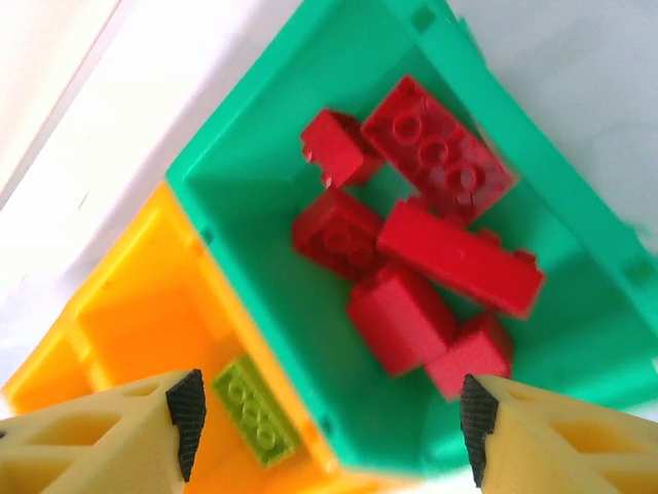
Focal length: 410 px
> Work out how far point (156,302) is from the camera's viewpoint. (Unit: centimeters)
Close to 26.3 centimeters.
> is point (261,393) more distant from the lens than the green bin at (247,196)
yes
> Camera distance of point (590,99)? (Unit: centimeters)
Looks like 16.2 centimeters.
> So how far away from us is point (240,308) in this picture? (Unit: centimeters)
16.7 centimeters.
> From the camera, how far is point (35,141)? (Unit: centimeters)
Roughly 36.6 centimeters.
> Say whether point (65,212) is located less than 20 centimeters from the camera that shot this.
no
